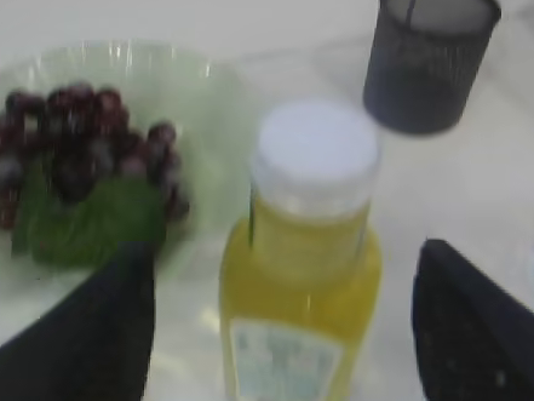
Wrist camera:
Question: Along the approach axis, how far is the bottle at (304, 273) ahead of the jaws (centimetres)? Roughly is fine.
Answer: 7 centimetres

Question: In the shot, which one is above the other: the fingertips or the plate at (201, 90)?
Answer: the plate at (201, 90)

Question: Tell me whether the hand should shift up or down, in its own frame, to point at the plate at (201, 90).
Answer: down

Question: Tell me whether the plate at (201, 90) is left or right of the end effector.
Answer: left

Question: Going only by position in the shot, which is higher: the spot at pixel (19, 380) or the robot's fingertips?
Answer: the robot's fingertips

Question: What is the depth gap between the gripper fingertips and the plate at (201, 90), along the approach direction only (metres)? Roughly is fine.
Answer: 0.31 metres

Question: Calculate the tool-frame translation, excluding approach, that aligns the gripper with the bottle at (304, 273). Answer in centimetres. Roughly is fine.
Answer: right 1 centimetre, down 4 centimetres

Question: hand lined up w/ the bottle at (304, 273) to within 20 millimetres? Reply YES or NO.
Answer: NO

